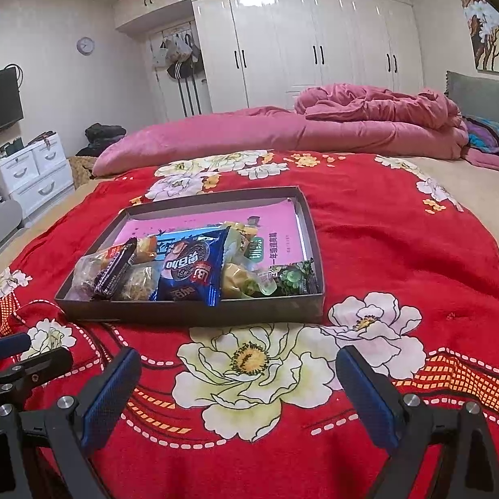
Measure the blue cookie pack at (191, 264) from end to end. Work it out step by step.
True size ≈ 6.0 cm
Endpoints: (187, 300), (196, 234)
Size in pixels = sqrt((196 - 187)^2 + (300 - 234)^2) = 67 px
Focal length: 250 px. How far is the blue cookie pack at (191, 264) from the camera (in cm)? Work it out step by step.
Distance from the camera = focal length * true size / size in pixels = 250 * 6.0 / 67 = 22.4 cm
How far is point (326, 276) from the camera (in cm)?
24.6
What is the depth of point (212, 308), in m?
0.21
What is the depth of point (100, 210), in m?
0.49
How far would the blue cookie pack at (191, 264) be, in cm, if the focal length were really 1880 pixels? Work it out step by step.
Distance from the camera = focal length * true size / size in pixels = 1880 * 6.0 / 67 = 168.4 cm
